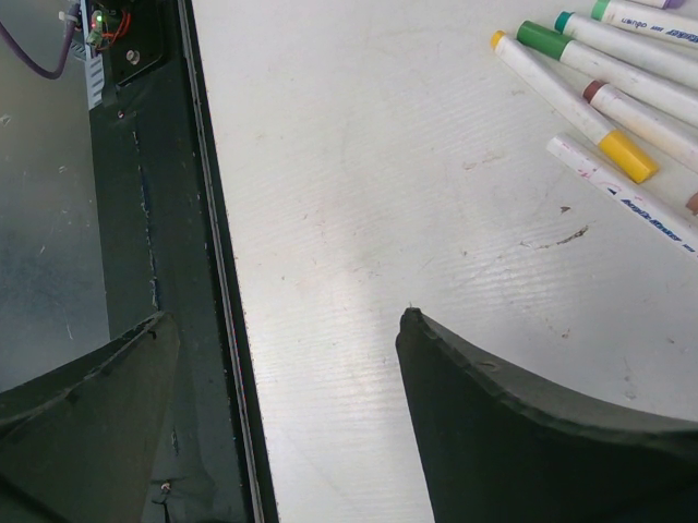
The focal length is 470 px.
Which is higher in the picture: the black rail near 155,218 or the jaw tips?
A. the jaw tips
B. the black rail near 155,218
B
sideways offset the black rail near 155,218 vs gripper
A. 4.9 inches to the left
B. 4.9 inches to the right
A
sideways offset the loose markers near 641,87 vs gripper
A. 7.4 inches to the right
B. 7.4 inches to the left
A
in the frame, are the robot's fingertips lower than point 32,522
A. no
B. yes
A
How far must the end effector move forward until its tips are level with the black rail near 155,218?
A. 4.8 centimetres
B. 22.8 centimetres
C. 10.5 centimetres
B
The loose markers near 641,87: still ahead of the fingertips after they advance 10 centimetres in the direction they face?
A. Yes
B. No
A
